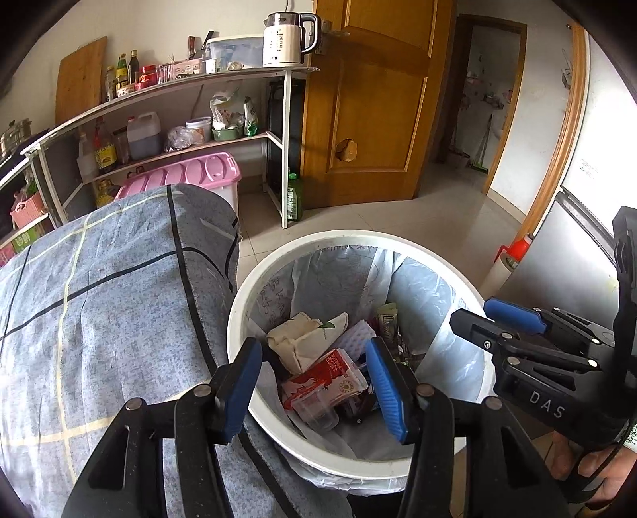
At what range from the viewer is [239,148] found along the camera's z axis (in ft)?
3.61

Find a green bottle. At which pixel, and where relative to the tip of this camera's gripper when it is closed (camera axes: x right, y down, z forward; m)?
(294, 197), offset (-0.097, -0.404, 0.938)

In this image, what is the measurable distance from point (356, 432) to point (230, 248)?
0.35 meters

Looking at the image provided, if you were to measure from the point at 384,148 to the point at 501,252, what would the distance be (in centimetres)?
78.6

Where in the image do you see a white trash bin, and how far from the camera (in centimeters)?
(254, 291), 20.9 centimeters

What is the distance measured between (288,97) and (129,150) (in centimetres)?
77.3

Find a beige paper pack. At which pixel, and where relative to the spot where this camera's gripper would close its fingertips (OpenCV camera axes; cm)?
(303, 338), offset (-1.1, 2.0, 8.9)

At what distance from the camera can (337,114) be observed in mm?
931

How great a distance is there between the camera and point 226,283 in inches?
11.12

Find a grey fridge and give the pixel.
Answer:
(573, 255)

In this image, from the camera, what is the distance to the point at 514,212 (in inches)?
64.63

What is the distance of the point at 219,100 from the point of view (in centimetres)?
73.6

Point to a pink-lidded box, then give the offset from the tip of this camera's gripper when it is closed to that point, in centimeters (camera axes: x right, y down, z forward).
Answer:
(190,177), offset (-48.2, -42.6, 66.9)

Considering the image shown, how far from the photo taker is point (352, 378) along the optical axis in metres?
0.22

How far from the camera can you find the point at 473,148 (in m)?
2.42

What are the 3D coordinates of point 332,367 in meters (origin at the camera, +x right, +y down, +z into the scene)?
(0.016, 0.085, 0.224)

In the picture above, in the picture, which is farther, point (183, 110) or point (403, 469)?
point (183, 110)

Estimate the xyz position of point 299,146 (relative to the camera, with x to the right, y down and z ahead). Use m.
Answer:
(-0.078, -0.630, 1.049)

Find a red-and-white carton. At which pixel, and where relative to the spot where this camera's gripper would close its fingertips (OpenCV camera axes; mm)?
[327,374], offset (11, 57, 93)

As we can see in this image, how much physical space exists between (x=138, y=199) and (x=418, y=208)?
150.6 centimetres

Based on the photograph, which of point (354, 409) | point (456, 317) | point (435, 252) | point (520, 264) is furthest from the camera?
point (435, 252)

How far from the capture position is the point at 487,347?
115 millimetres

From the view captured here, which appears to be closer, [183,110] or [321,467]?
[321,467]
